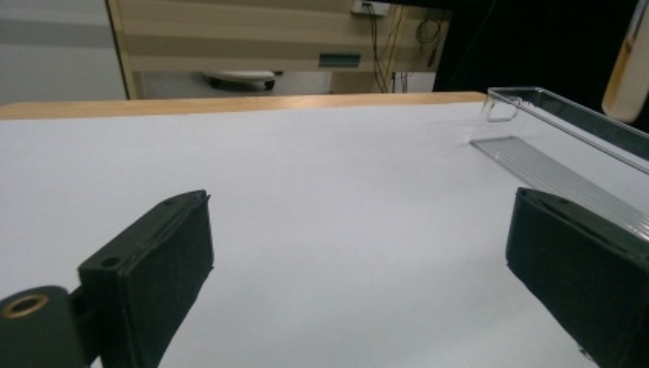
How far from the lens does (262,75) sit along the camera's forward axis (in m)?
2.069

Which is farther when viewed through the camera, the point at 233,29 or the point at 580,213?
the point at 233,29

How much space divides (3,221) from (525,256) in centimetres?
31.6

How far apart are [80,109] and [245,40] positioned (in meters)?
1.068

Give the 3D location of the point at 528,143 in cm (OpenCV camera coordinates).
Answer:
(25.5, -5.1, 41.3)

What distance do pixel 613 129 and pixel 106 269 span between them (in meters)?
0.471

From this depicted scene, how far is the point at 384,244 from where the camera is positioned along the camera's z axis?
0.869 feet

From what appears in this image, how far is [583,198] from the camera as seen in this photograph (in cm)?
35.4

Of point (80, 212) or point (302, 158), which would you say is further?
point (302, 158)

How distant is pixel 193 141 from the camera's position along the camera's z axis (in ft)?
1.159

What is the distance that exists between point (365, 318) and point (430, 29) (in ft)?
5.655

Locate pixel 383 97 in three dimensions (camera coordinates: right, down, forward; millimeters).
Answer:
(106, -157, 603)

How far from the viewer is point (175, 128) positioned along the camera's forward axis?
1.219ft

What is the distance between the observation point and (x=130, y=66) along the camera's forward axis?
4.168ft

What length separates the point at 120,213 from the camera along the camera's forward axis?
0.254 meters

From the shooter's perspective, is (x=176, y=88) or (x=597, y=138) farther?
(x=176, y=88)

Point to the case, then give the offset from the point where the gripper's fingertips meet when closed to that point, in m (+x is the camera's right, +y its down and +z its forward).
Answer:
(570, 181), offset (0.274, -0.010, 0.268)

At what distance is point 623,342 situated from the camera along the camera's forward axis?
66mm
